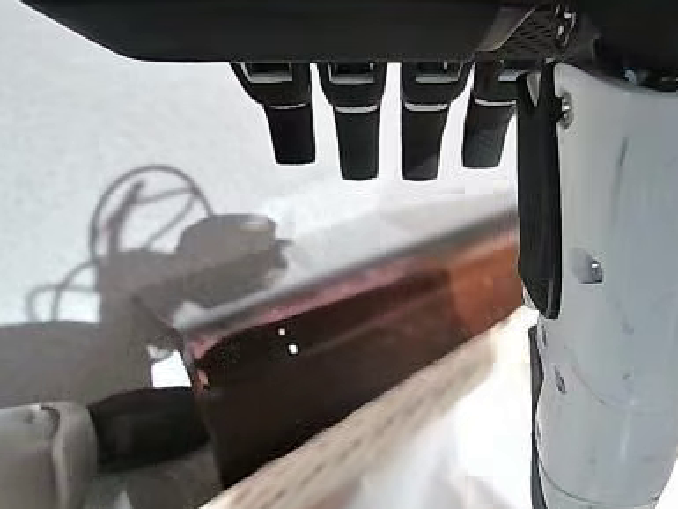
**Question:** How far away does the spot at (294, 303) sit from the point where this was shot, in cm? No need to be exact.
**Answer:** The range from the camera to the spot at (294, 303) is 24 cm.

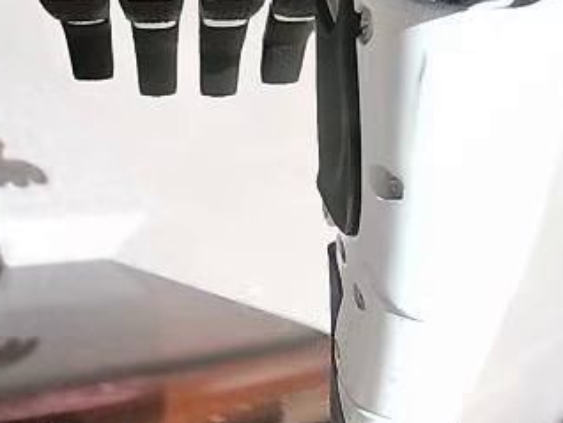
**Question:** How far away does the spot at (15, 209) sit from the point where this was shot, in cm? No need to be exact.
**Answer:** The range from the camera to the spot at (15, 209) is 54 cm.

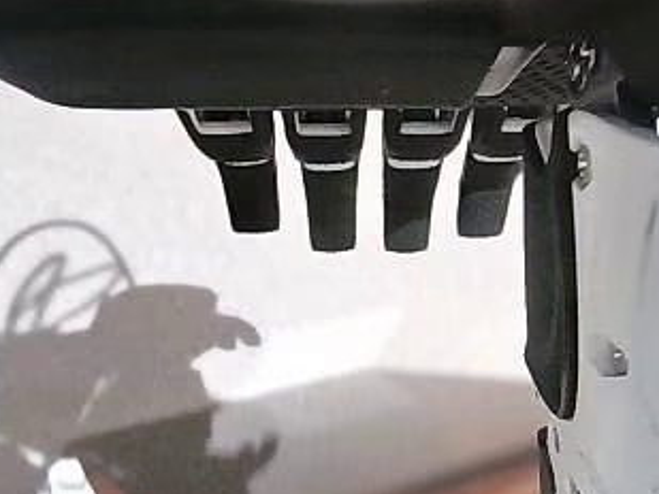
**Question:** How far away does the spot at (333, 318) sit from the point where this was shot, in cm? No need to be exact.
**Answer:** The range from the camera to the spot at (333, 318) is 59 cm.

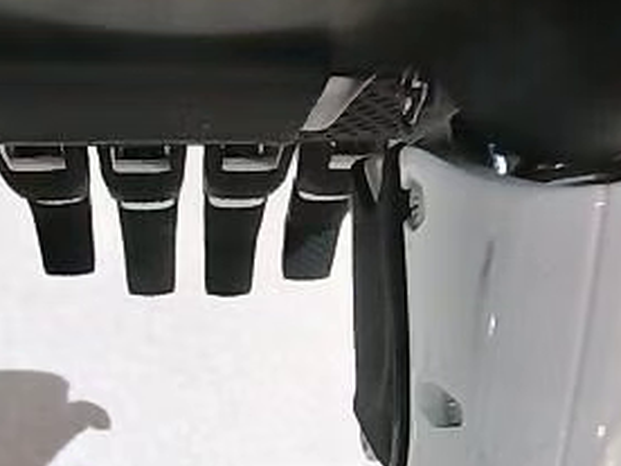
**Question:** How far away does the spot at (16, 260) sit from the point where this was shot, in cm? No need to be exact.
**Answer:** The range from the camera to the spot at (16, 260) is 51 cm.

